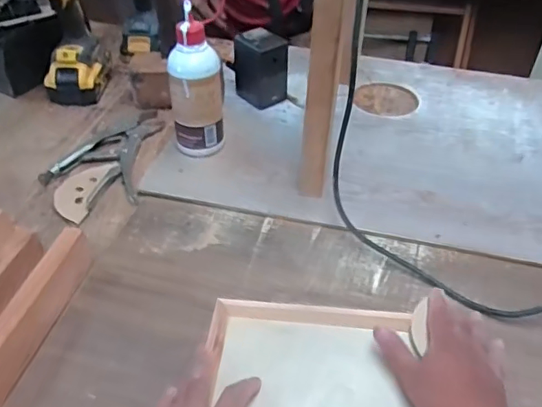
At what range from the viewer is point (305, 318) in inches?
22.75

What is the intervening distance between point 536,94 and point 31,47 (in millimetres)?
863

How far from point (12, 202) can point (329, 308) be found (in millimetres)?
456

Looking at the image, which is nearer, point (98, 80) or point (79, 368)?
point (79, 368)

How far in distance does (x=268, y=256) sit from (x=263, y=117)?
0.990 feet

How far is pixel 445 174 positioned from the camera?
77.0 centimetres

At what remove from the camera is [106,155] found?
81.4cm

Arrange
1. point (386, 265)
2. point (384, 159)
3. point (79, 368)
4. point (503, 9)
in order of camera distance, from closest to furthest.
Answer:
point (79, 368) < point (386, 265) < point (384, 159) < point (503, 9)

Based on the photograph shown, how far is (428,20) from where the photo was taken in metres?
1.99

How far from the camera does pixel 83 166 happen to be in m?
0.80

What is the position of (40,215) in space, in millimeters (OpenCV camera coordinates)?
(-308, 16, 735)

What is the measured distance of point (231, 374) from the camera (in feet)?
1.76

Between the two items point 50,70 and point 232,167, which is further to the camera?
point 50,70

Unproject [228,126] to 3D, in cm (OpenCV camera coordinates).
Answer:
(-6.8, -12.2, 86.7)

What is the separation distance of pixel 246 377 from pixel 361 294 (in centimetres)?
16.8

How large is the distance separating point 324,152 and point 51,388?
1.298ft

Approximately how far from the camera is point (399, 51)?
203.6cm

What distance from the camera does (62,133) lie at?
863mm

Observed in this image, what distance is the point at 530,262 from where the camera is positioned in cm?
65.2

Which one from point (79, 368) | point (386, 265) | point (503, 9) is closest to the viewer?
point (79, 368)

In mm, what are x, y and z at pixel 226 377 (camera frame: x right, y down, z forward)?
(-43, 170, 536)

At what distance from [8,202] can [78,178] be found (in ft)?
0.31

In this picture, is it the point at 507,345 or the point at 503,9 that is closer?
the point at 507,345
